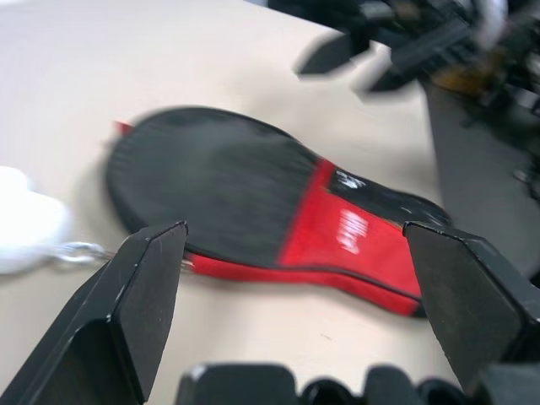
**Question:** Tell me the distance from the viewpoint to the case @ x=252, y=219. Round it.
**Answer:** 24 cm.

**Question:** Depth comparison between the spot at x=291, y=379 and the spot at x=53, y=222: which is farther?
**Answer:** The spot at x=53, y=222.

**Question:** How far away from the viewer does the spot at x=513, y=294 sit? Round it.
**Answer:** 6 cm.

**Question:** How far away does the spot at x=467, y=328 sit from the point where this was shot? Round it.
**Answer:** 7 cm.

